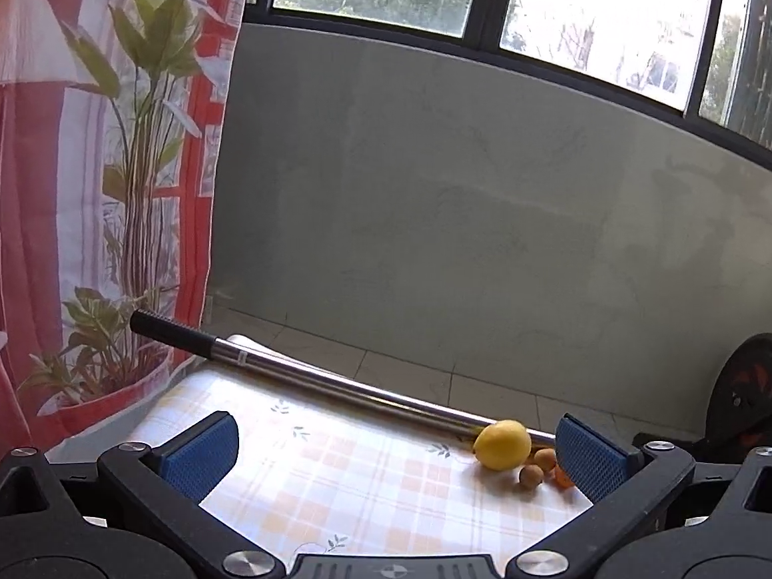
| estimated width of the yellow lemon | 2.4 inches. |
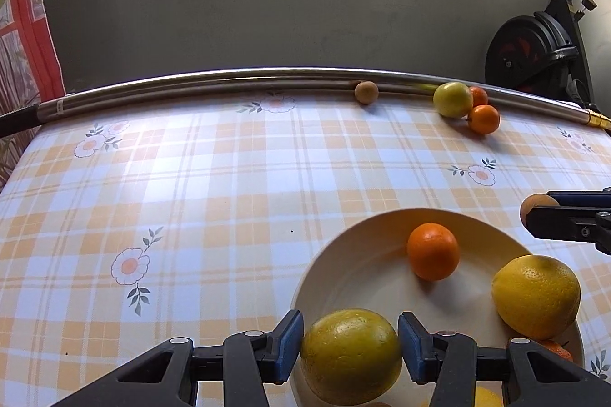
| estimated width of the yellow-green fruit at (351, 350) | 1.5 inches. |
